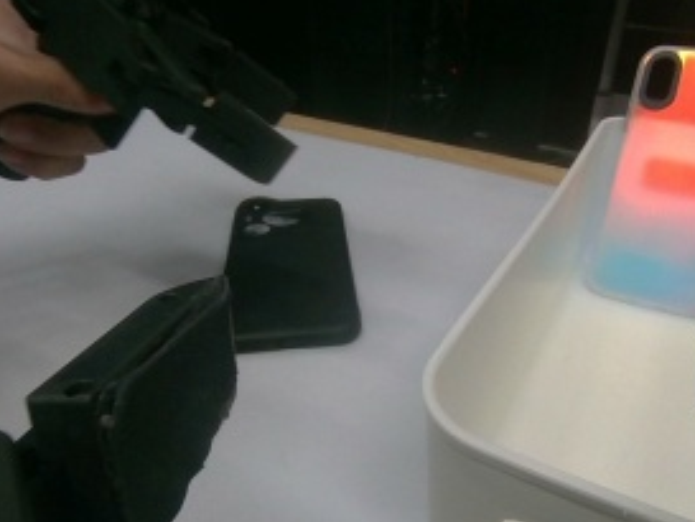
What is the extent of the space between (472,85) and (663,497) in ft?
6.910

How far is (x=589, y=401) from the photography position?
24.6 centimetres

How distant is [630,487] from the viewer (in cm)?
20.6

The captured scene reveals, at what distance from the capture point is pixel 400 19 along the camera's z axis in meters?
1.534

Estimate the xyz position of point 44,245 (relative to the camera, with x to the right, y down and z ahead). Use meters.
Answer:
(-0.201, -0.010, 0.395)

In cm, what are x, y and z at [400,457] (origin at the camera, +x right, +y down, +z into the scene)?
(2.3, 8.3, 23.0)

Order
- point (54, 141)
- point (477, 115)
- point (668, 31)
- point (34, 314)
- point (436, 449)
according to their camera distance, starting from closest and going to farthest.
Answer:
point (436, 449) < point (54, 141) < point (34, 314) < point (668, 31) < point (477, 115)

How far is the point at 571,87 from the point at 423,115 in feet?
1.601

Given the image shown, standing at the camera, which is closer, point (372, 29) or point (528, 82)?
point (372, 29)

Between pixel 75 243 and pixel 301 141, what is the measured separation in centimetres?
23.9

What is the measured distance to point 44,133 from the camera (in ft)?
0.886

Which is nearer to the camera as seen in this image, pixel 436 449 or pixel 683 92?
pixel 436 449

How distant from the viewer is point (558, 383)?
25.7 cm

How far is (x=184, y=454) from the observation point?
80 millimetres

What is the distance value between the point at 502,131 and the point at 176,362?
2.050 meters

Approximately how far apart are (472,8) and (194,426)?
219.9 centimetres

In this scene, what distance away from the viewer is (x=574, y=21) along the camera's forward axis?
1599 millimetres

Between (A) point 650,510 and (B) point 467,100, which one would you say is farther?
(B) point 467,100

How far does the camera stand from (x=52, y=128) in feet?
0.887

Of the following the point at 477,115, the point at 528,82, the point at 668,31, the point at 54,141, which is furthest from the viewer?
the point at 477,115

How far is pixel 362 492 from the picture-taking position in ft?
0.709

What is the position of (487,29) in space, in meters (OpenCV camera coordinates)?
(0.503, -0.826, 1.945)

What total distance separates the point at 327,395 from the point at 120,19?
17.8 centimetres
